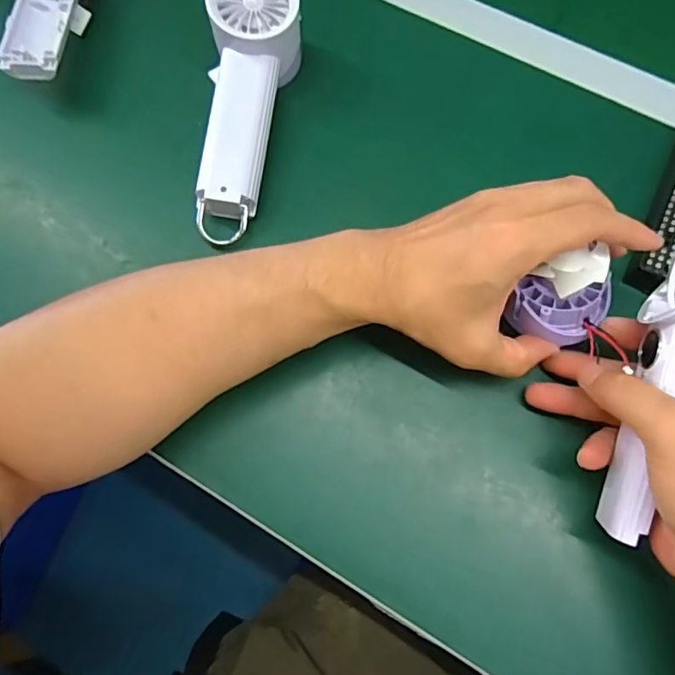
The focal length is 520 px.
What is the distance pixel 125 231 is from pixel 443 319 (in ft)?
0.811

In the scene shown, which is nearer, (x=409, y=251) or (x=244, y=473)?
(x=409, y=251)

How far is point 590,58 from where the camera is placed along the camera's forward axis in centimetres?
38.8

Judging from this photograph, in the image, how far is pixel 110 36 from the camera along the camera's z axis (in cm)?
43.8

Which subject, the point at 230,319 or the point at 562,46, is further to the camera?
the point at 562,46

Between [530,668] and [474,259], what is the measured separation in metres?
0.224

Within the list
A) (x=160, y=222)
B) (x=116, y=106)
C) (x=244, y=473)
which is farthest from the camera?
(x=116, y=106)

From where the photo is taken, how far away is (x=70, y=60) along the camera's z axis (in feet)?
1.426

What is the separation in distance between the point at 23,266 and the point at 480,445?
0.344 m

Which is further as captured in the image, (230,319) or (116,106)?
(116,106)

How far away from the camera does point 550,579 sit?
11.52 inches

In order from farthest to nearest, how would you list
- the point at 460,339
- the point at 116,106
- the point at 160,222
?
the point at 116,106
the point at 160,222
the point at 460,339

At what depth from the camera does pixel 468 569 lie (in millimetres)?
298

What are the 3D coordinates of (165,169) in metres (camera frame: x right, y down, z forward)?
(-0.131, -0.130, 0.404)

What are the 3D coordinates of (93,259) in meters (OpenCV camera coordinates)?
(-0.171, -0.055, 0.377)

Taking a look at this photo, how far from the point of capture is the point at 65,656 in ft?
3.433

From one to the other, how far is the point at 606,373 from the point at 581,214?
0.086 meters

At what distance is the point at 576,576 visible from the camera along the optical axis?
0.954ft

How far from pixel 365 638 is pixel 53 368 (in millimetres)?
319

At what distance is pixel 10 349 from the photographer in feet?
0.890

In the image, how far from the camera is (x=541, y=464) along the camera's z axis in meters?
0.307

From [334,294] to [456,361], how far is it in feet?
0.255

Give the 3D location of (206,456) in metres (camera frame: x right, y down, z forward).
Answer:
(-0.077, 0.071, 0.318)
